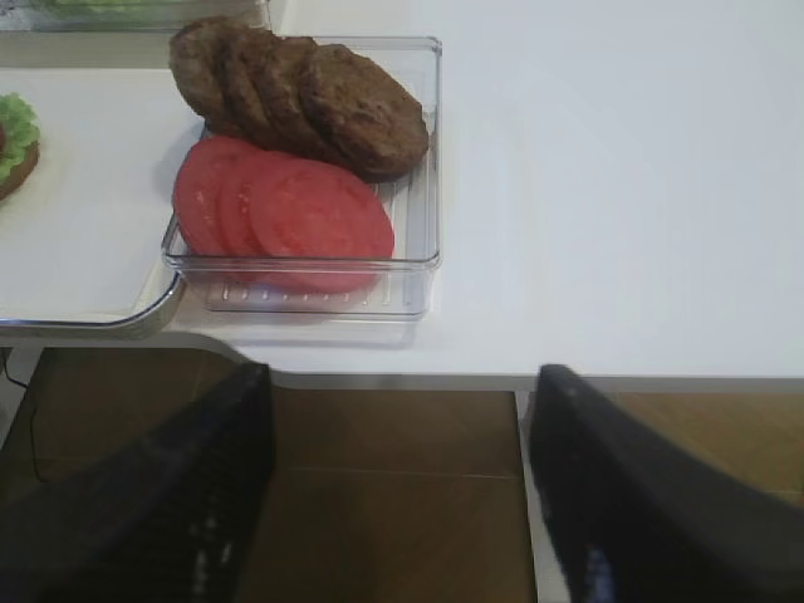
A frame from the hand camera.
sideways + vertical offset from gripper axis to the red tomato slice seen at <214, 156> 0.097 metres to the left; 0.012 metres up.
From this vantage point, how far off is the red tomato slice seen at <214, 156>? About 0.319 metres.
